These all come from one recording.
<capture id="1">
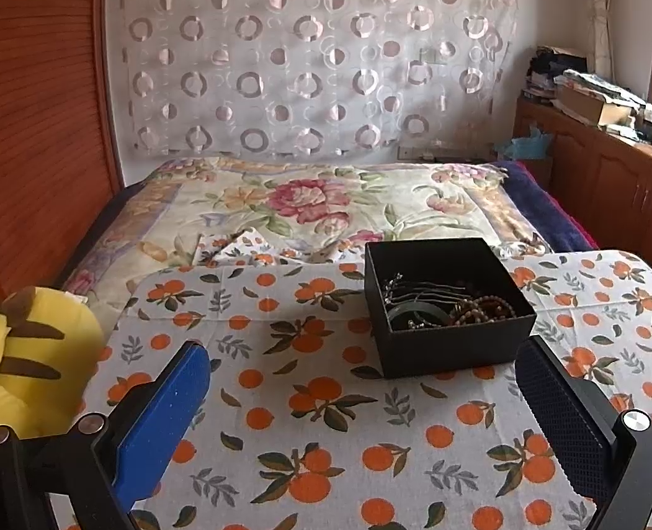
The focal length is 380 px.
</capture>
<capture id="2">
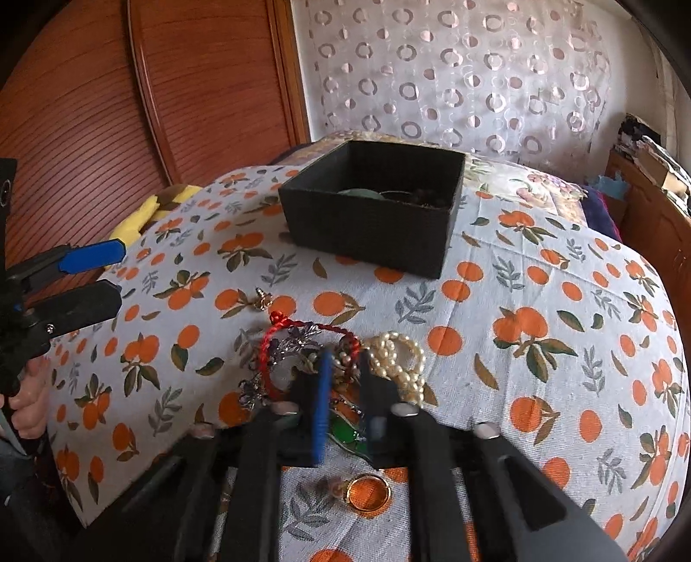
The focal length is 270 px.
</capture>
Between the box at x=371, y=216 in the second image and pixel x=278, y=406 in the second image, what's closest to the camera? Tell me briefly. Pixel x=278, y=406 in the second image, it seems.
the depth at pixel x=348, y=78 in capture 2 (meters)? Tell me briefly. Estimated at 1.601m.
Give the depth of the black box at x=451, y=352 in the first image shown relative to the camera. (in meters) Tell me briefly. 0.293m.
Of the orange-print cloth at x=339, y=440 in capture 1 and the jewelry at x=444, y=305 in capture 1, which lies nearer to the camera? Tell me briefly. The orange-print cloth, I think.
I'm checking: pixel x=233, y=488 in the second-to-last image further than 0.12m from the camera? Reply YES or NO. YES
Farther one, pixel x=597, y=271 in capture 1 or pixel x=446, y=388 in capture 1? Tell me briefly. pixel x=597, y=271 in capture 1
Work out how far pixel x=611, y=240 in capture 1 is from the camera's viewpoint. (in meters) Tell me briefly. About 1.357m from the camera.
